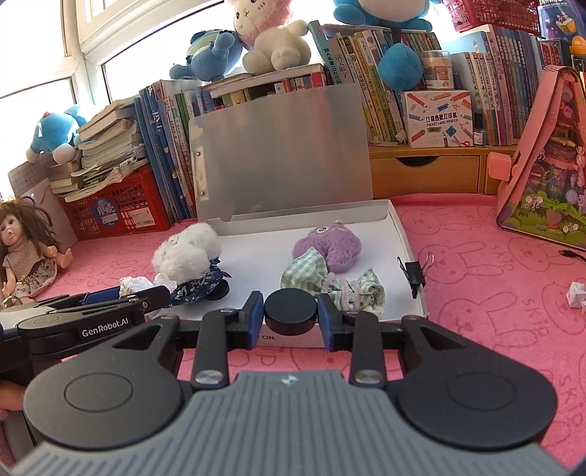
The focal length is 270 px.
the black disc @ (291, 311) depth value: 13 cm
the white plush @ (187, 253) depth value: 28 cm
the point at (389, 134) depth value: 46 cm
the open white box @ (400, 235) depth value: 30 cm
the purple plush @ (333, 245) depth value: 31 cm
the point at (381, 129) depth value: 45 cm
